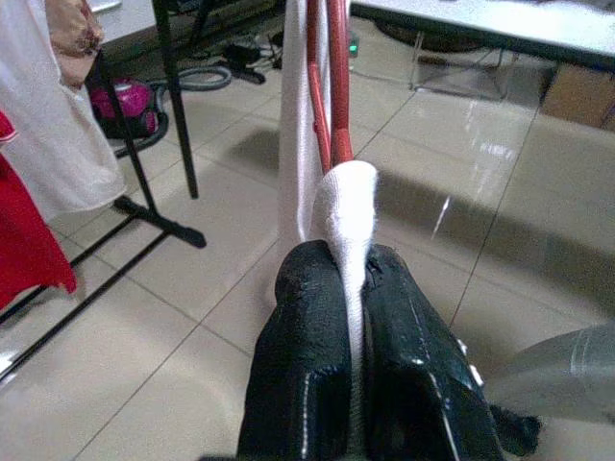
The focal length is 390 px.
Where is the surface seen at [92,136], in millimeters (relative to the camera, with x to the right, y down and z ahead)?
(-466, -206, 822)

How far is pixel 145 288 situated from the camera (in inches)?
41.52

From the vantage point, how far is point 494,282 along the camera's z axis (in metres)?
1.14

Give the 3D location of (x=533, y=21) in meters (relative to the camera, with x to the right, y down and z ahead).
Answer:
(0.341, -0.326, 0.592)

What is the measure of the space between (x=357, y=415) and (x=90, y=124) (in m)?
0.91

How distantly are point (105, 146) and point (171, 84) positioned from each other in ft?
0.89

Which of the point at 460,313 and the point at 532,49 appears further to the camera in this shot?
the point at 460,313

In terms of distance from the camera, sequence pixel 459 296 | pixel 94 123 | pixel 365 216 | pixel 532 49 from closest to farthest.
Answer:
pixel 365 216, pixel 532 49, pixel 94 123, pixel 459 296

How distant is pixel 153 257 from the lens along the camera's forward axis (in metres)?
1.13

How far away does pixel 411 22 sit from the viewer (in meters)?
0.61

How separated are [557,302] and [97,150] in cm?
125.0

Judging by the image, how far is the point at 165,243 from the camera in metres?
1.17

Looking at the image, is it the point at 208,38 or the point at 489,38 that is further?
the point at 208,38

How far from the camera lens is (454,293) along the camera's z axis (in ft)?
3.62

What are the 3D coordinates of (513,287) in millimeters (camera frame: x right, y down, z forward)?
(587, 158, 1125)

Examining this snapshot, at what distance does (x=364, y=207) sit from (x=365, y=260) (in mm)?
11

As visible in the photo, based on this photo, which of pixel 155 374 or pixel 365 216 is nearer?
pixel 365 216

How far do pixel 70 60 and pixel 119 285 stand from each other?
1.956 feet

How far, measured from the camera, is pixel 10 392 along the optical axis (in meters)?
0.86

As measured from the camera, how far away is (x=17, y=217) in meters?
0.73

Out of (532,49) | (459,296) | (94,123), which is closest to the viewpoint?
(532,49)

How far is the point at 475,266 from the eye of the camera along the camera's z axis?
1.18 m

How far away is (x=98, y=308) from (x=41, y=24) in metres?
0.66
